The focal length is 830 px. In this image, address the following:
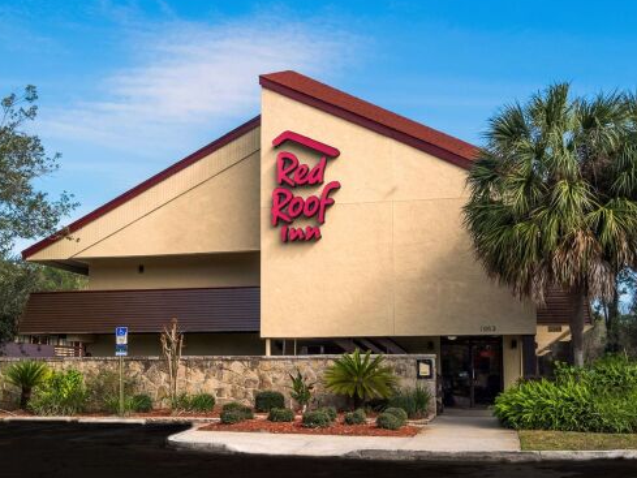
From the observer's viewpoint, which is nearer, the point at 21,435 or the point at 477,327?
the point at 21,435

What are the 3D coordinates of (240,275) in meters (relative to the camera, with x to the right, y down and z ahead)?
(-2.92, 1.36, 31.13)

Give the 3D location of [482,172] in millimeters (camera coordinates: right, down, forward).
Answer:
(4329, -1752, 22004)

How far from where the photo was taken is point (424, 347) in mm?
28471

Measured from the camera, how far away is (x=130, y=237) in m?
30.7

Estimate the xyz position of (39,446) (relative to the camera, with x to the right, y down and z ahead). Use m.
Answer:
(-5.78, 4.30, 17.23)

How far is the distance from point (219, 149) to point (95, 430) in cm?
1263

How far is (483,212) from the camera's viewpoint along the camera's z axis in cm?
2163

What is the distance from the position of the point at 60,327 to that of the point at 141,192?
571cm

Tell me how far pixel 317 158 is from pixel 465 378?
8834 millimetres

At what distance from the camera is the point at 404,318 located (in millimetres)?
26045

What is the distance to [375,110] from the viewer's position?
2953 cm

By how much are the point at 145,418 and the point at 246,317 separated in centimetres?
653

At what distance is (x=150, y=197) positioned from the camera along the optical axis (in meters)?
30.5

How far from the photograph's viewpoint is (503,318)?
25.2m

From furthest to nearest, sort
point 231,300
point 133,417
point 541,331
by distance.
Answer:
point 541,331 → point 231,300 → point 133,417

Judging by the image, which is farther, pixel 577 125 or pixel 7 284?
pixel 7 284

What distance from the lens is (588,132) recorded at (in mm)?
21008

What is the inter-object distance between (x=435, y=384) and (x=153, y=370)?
8460mm

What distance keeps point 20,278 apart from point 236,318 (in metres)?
10.2

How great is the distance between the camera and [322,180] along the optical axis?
26944 mm

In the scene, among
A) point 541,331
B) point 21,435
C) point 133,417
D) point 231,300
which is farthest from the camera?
point 541,331

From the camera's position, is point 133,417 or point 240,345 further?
point 240,345
